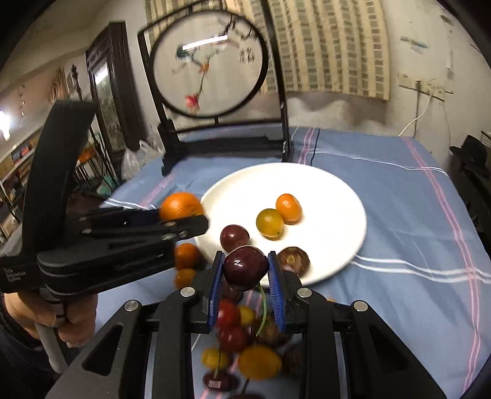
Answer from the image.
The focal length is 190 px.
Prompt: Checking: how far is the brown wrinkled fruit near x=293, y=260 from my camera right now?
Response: 8 inches

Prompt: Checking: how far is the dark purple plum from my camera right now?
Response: 4 inches

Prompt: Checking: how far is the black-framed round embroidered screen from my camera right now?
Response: 13 inches

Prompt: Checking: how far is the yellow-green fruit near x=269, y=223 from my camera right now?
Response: 10 inches

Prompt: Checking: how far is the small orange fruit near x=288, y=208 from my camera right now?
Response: 10 inches

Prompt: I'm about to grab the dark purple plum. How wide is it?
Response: 1 inch

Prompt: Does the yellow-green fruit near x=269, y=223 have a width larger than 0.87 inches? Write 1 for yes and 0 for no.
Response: 1

